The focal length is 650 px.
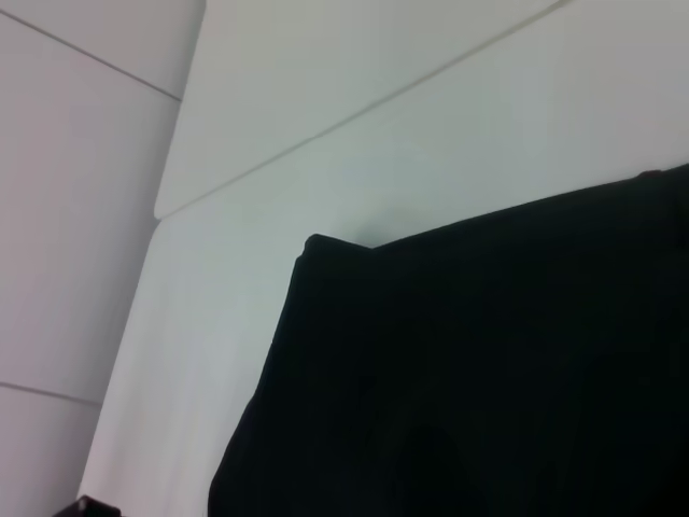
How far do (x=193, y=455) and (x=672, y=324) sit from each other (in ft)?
1.236

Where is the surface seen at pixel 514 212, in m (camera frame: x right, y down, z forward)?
(0.078, -0.023, 0.312)

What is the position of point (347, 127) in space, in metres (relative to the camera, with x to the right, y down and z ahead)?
(-0.003, -0.098, 0.482)

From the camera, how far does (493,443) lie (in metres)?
0.276

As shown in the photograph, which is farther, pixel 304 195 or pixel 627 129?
pixel 304 195

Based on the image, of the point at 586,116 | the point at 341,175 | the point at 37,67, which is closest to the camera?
the point at 586,116

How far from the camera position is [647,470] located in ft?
0.736

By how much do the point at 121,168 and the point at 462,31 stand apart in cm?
54.0

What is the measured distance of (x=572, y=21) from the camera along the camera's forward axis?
1.100ft

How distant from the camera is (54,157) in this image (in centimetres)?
76.5

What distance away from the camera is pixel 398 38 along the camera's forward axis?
18.31 inches

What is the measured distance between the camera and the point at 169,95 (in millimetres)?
863

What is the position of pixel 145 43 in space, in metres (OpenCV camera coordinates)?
(-0.265, -0.280, 0.849)

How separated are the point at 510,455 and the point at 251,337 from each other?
26.4 centimetres

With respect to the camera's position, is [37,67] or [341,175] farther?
[37,67]

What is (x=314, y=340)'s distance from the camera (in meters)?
0.379

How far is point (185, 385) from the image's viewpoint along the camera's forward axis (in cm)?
55.3

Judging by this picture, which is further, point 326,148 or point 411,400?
point 326,148

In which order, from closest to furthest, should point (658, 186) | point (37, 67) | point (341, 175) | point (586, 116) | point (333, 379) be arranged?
1. point (658, 186)
2. point (586, 116)
3. point (333, 379)
4. point (341, 175)
5. point (37, 67)

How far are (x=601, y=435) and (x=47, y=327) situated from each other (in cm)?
66.7

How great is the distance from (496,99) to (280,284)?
0.210 meters

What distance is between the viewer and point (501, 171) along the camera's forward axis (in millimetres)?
338

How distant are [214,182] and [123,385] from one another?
0.227m
